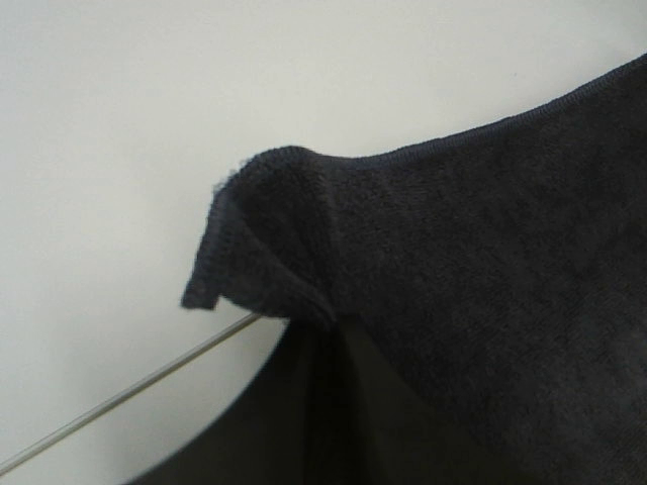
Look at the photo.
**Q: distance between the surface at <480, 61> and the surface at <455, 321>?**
Roughly 171 mm.

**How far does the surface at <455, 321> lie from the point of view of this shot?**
Roughly 211 mm.

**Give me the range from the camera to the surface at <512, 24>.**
Roughly 320 mm.

